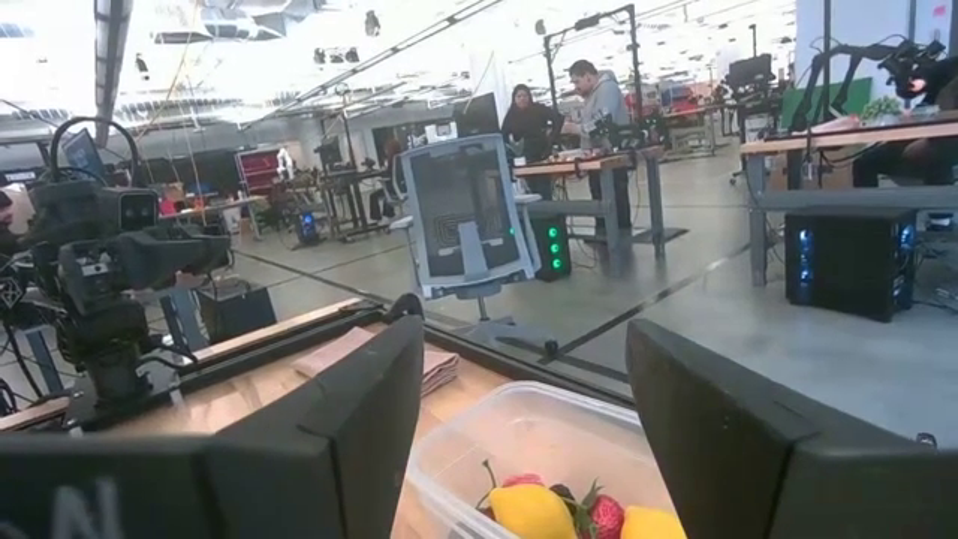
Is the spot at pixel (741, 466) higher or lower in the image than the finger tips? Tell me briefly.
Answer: In the image, the spot at pixel (741, 466) appears lower than the finger tips.
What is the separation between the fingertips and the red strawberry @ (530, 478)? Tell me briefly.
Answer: Around 26.7 centimetres, I'd say.
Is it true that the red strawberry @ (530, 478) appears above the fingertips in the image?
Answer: No.
